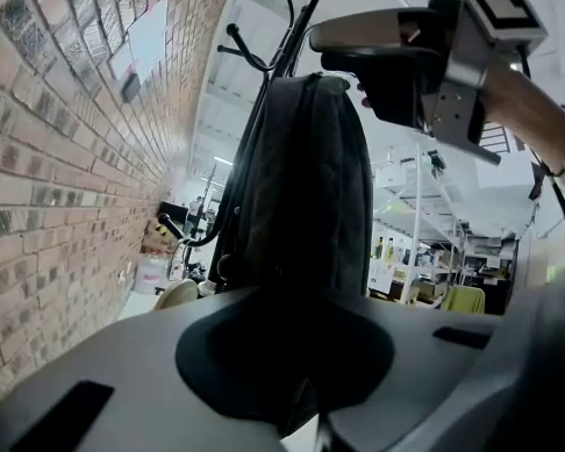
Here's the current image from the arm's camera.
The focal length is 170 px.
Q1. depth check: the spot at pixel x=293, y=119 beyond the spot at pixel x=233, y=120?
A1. no

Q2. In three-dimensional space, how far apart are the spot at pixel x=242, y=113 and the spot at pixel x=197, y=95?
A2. 40.2 inches

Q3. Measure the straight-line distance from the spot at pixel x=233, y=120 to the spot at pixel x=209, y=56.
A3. 64.1 inches

